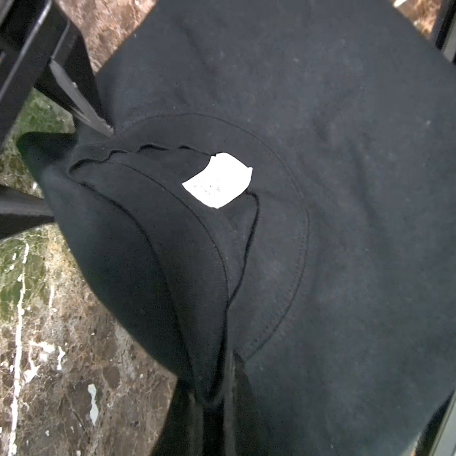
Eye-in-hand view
The physical width of the white tag comes out to 3.4 centimetres.
The camera is separated from the white tag by 15.8 centimetres.
